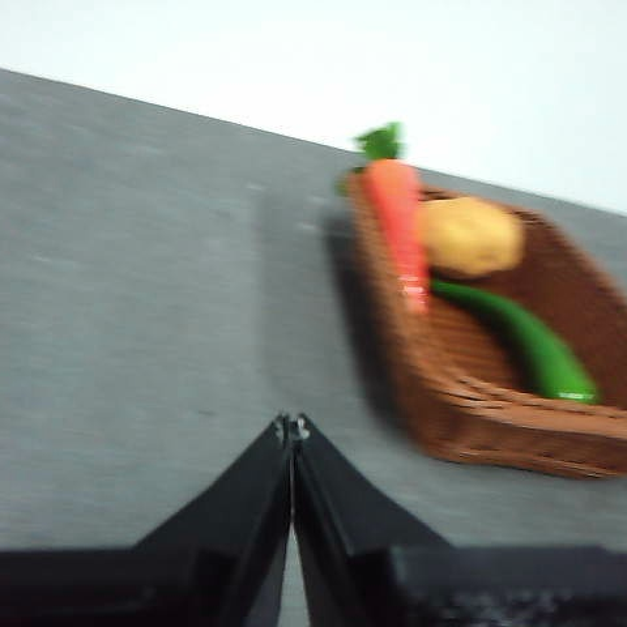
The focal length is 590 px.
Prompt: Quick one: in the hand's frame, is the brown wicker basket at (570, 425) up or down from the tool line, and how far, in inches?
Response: 2.6 inches down.

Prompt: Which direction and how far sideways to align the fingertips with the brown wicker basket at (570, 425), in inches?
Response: 4.9 inches right.

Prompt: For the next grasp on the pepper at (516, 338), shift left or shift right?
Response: Right.

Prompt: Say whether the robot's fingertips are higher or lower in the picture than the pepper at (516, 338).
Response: Lower.

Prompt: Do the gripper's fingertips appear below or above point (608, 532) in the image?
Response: Above.

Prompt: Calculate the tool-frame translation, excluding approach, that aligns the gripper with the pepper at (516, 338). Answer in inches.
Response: 5.8 inches right / 3.1 inches down.

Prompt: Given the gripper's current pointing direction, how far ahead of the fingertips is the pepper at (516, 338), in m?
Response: Approximately 0.243 meters.

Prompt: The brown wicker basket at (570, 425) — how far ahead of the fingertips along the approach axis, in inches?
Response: Approximately 4.5 inches.

